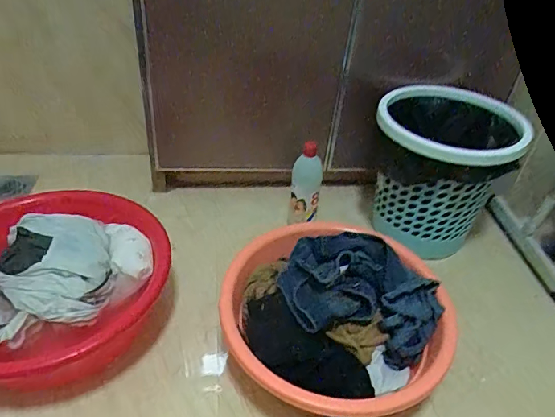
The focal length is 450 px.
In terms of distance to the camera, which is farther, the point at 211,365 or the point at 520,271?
the point at 520,271

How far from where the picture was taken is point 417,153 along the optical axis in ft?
2.443

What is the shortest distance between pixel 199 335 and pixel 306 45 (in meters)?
0.506

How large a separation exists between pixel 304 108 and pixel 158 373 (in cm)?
55.0

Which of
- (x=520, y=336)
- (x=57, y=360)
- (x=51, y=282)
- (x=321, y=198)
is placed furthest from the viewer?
(x=321, y=198)

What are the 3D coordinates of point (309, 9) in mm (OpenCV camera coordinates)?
(46, -286, 646)

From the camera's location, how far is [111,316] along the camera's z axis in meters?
0.662

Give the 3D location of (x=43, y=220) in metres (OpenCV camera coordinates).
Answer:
(-0.397, 0.020, 0.766)

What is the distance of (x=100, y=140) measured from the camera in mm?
1078

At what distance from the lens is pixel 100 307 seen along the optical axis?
0.668 meters

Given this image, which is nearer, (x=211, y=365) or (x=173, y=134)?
(x=211, y=365)

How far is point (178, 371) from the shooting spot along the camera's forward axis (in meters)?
0.696

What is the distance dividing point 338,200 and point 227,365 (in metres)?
0.548

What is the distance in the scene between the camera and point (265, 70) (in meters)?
0.723

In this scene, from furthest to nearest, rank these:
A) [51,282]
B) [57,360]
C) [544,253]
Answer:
[544,253] → [51,282] → [57,360]

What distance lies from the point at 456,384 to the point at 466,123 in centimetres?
48.6

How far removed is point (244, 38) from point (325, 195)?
22.26 inches

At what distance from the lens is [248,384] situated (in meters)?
0.681

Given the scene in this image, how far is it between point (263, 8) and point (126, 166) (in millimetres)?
667

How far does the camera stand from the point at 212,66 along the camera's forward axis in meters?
0.643

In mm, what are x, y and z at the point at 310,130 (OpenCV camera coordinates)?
(71, -167, 960)

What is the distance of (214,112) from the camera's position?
814 millimetres

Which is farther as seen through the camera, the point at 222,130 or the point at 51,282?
the point at 222,130
